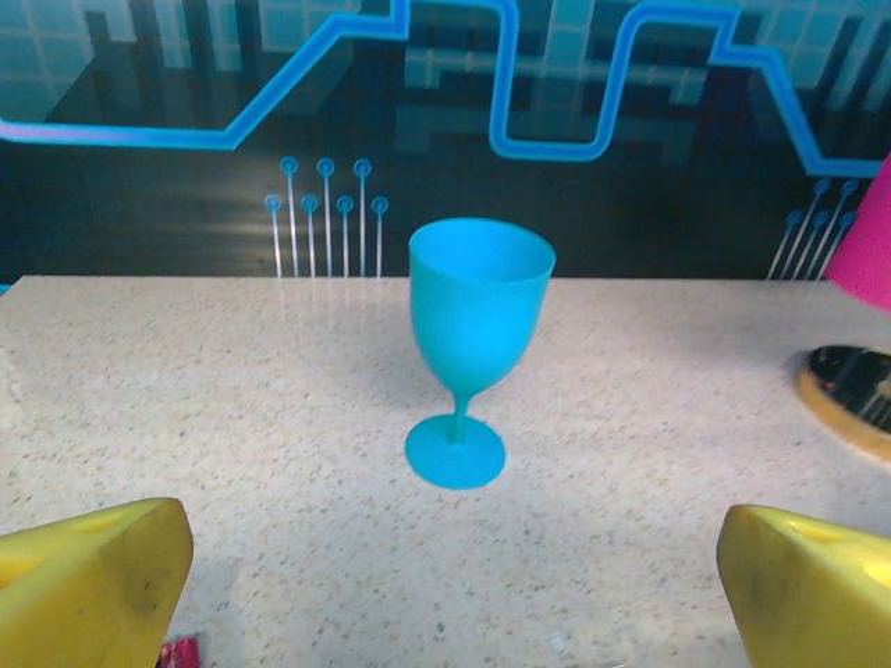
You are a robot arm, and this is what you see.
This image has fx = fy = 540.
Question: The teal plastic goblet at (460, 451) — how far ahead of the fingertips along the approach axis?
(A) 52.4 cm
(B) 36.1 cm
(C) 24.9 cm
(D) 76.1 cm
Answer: C

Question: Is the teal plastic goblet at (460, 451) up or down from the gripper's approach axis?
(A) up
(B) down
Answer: B

